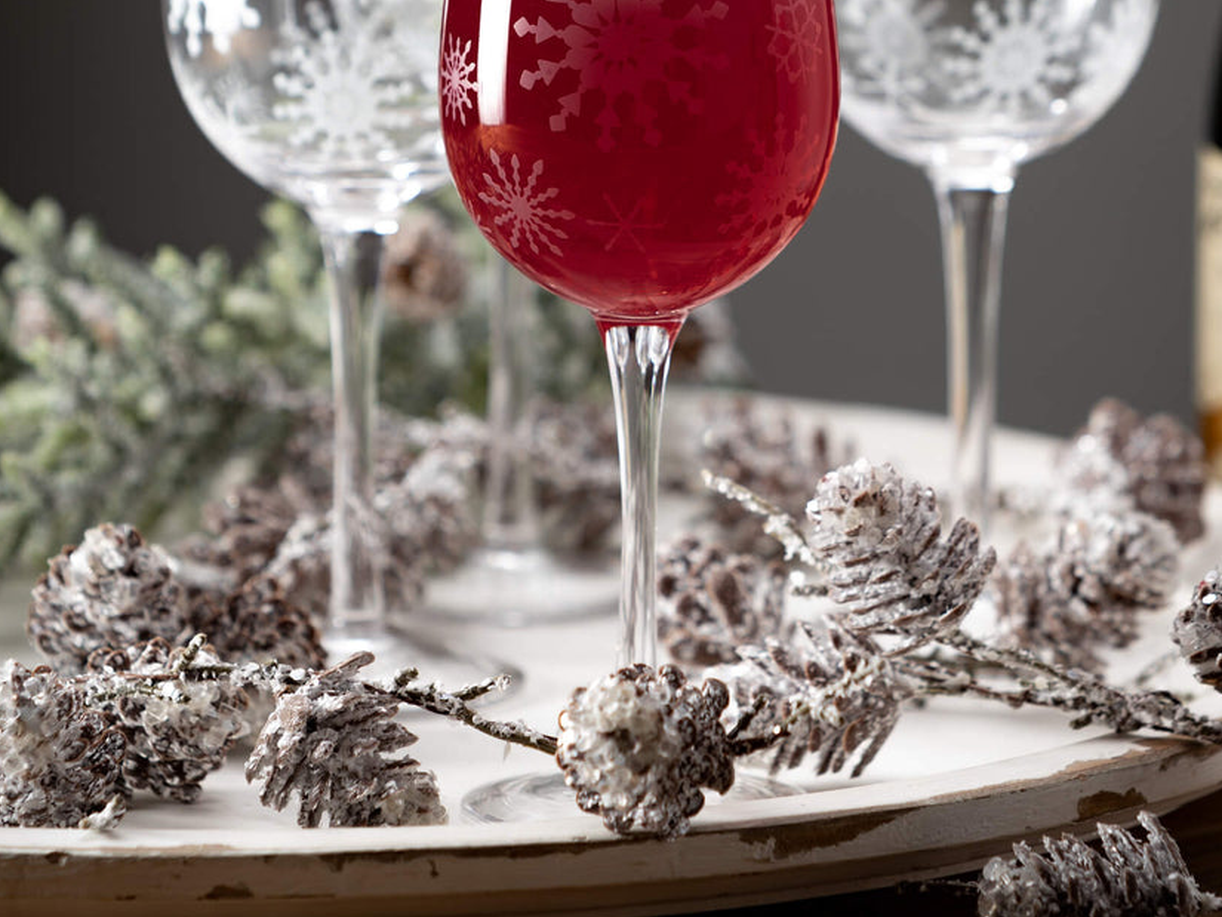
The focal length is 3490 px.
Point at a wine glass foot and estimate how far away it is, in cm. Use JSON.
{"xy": [565, 800], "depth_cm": 77.3}
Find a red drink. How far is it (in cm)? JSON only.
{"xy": [642, 116], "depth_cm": 72.1}
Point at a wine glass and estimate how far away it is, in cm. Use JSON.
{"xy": [639, 67], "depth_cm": 71.9}
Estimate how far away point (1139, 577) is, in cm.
85.4
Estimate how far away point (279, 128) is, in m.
0.842
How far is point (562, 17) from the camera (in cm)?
72.3
